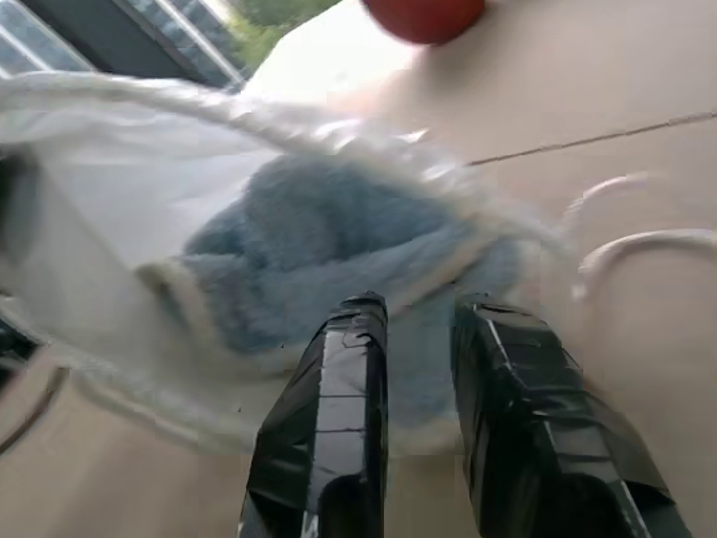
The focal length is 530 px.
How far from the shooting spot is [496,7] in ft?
1.170

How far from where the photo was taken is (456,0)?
0.355m

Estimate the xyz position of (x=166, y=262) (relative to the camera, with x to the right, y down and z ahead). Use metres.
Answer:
(-0.062, -0.002, 0.171)

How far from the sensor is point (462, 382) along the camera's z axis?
80 millimetres

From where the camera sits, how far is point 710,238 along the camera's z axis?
0.459 ft

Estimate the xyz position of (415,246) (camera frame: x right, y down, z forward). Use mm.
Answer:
(16, -6, 145)

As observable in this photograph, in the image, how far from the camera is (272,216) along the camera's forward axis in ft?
0.531

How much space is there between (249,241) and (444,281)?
6.3cm

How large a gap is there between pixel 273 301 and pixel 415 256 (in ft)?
0.155

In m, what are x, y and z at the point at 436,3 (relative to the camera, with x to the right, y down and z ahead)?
(0.054, -0.182, 0.355)

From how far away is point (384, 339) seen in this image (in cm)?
7.6

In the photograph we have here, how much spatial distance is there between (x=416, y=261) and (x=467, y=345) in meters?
0.068

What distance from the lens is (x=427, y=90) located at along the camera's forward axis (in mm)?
351

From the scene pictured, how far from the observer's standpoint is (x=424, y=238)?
0.476 feet

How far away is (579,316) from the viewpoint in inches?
6.03

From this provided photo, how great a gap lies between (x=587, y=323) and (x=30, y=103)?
0.195m

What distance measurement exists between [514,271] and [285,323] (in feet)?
0.225
